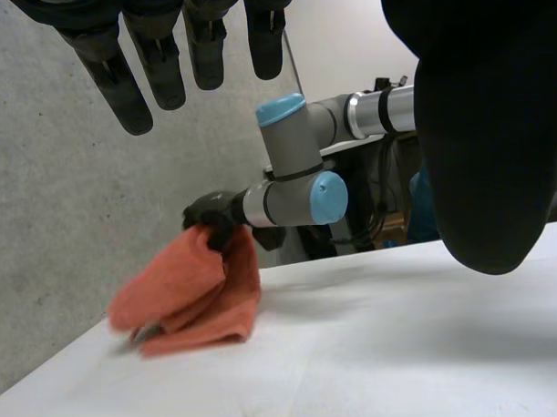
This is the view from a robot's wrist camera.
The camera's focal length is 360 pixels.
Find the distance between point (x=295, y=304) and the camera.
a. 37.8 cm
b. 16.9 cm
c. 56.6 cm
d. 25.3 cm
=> c
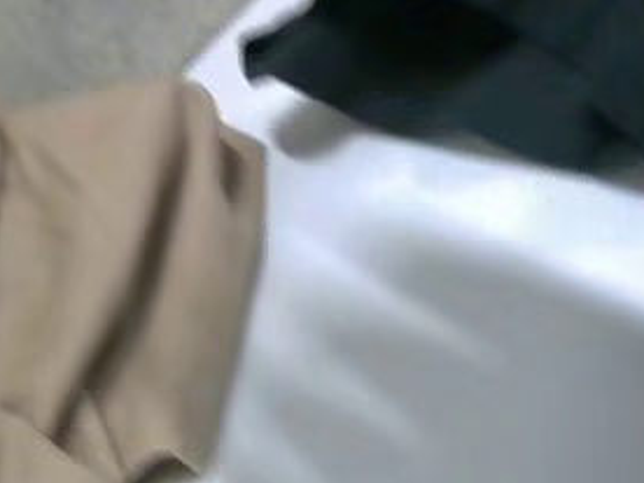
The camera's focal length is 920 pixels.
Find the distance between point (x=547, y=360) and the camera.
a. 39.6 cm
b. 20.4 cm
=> b
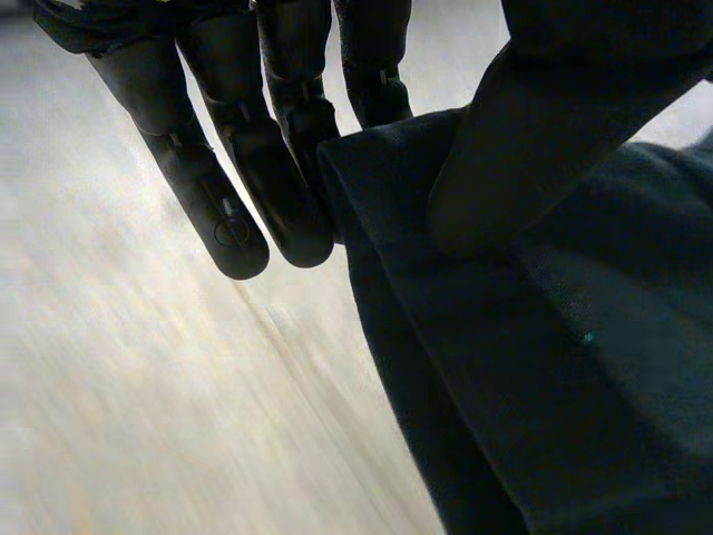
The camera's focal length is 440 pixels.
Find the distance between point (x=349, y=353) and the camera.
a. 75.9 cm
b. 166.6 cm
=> a
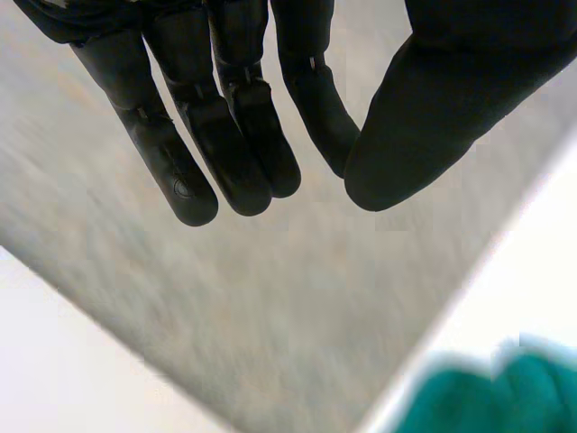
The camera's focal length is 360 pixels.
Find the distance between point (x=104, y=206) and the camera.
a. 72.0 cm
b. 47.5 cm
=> b
